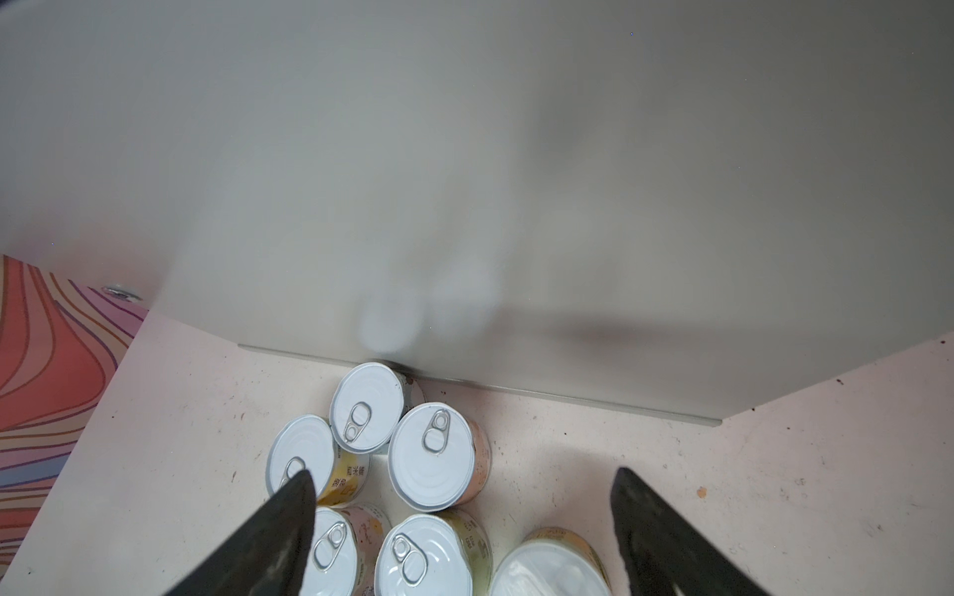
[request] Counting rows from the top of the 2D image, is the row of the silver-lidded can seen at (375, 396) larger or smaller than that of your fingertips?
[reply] smaller
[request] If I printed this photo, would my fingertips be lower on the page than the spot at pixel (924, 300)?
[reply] yes
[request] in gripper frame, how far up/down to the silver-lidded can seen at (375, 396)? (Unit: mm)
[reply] down by 126 mm
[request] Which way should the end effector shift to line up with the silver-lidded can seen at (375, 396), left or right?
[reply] left
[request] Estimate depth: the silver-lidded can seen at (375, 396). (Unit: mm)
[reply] approx. 305 mm
